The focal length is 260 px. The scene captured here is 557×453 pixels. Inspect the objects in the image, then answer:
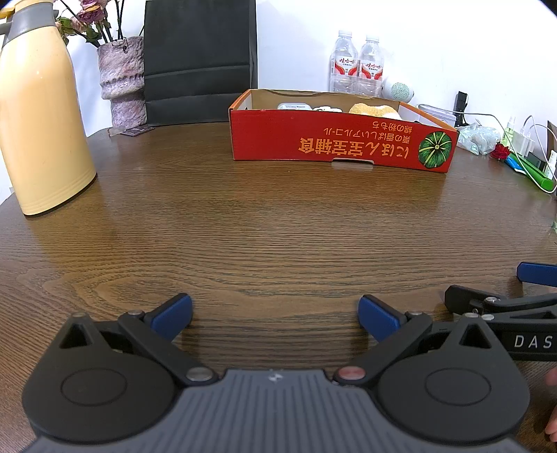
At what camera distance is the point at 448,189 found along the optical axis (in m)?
0.294

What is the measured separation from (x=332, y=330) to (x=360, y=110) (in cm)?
43.8

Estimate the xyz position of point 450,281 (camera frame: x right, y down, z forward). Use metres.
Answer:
(0.136, 0.036, 0.170)

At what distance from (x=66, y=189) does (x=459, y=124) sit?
0.883 meters

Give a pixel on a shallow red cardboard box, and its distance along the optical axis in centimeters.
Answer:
(341,145), 31.8 centimeters

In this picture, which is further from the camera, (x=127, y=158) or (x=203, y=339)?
(x=127, y=158)

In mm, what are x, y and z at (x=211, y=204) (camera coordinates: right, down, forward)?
(-65, -30, 250)

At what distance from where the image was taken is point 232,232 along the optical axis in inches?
8.49

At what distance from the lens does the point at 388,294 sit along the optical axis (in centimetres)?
16.5

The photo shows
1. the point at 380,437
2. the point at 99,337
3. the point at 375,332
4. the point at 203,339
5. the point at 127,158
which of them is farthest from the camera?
the point at 127,158

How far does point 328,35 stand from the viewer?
482 millimetres

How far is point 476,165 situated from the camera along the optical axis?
0.387m

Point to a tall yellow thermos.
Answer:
(38, 118)

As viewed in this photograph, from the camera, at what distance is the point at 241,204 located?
0.251m

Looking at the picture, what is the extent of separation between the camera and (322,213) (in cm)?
23.8

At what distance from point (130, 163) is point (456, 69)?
81.3cm

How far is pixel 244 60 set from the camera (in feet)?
1.417

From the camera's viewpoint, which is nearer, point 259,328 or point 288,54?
point 259,328

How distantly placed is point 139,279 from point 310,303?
0.404ft
